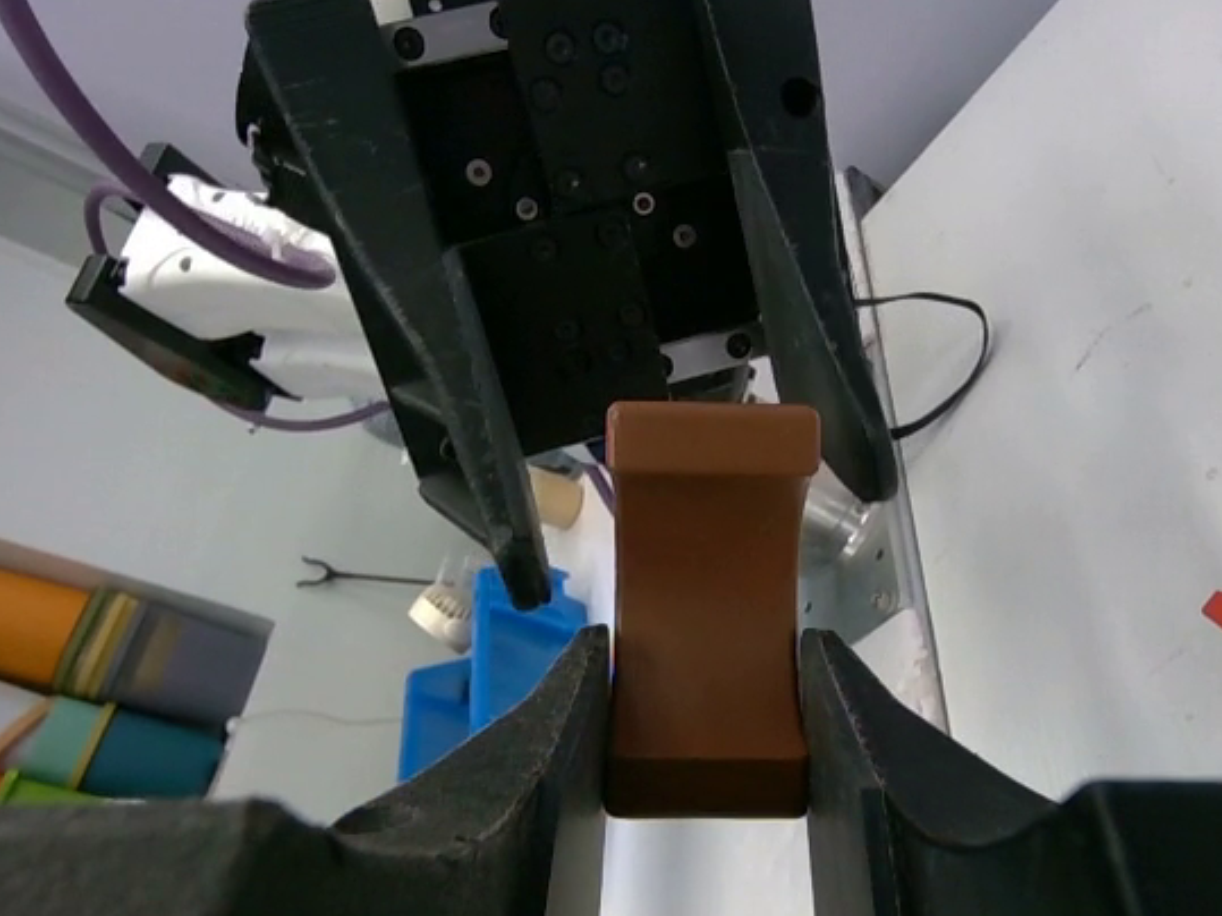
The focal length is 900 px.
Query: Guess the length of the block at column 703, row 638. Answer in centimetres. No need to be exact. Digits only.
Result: 6
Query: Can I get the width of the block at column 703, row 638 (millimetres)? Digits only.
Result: 29
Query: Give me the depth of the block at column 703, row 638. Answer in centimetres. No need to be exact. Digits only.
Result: 14
